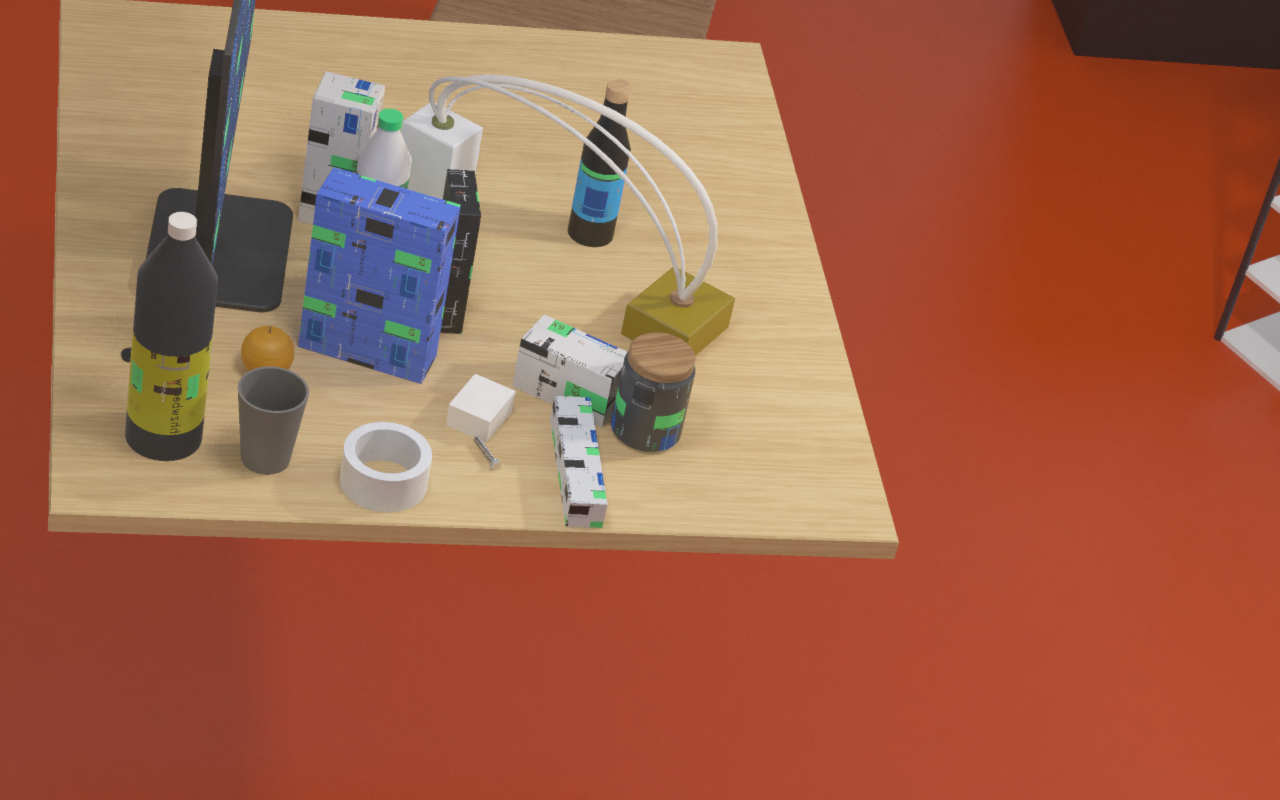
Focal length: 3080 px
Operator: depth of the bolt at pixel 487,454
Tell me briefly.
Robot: The camera is 3.59 m from the bolt at pixel 487,454.
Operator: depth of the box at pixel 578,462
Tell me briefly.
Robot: The camera is 3.56 m from the box at pixel 578,462.
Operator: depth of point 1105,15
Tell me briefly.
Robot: The camera is 6.06 m from point 1105,15.
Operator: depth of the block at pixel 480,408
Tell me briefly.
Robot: The camera is 3.61 m from the block at pixel 480,408.
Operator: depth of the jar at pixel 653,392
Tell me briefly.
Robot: The camera is 3.59 m from the jar at pixel 653,392.
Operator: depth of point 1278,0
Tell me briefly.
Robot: The camera is 6.09 m from point 1278,0.
